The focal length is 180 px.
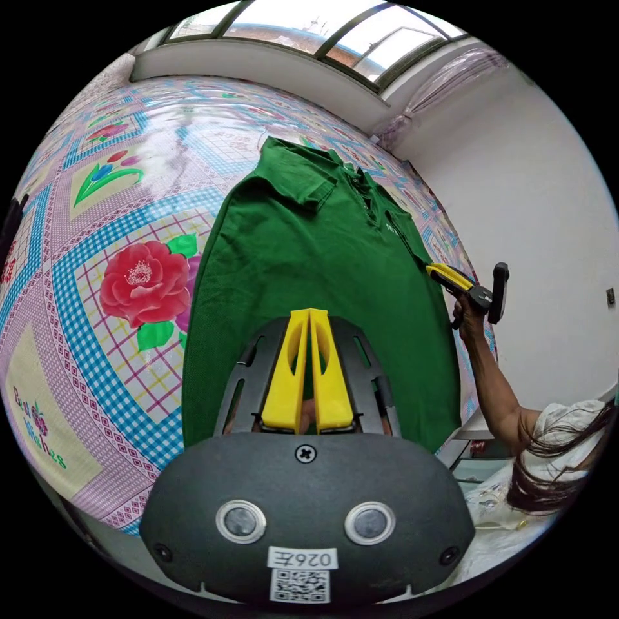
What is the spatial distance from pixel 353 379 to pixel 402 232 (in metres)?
0.449

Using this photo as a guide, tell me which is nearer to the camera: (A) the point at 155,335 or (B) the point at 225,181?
(A) the point at 155,335

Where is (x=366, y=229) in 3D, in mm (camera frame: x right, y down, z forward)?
(99, -159, 306)

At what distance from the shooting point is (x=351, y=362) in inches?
3.37

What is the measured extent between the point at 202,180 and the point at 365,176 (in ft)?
1.509

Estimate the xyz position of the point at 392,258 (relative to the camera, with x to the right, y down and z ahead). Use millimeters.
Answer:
(153, -109, 321)

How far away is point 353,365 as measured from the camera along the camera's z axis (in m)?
0.083

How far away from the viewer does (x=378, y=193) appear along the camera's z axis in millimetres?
422

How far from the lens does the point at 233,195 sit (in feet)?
0.576

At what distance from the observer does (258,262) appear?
0.176 meters

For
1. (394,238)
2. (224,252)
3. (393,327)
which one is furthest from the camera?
(394,238)

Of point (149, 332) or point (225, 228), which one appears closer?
point (149, 332)

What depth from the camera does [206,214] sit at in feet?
0.535

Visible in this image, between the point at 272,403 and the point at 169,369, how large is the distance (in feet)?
0.349

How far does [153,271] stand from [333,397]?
0.174 meters

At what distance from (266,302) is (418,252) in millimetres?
427

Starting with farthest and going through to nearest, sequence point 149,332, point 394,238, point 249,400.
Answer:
point 394,238 > point 149,332 > point 249,400

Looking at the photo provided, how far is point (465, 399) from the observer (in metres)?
0.388

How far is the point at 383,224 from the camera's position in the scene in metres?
0.356

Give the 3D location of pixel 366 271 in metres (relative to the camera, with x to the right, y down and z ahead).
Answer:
(0.080, -0.066, 0.261)

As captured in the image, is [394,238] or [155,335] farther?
[394,238]

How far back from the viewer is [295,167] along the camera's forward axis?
268 millimetres

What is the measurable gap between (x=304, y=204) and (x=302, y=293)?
0.142m
